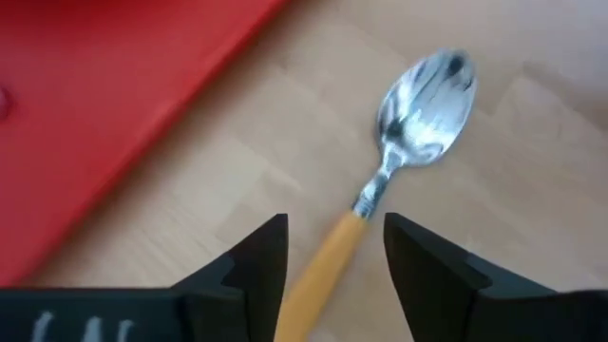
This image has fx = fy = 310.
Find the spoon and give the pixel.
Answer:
x=404, y=134
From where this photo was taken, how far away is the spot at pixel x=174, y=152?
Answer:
~16.0 centimetres
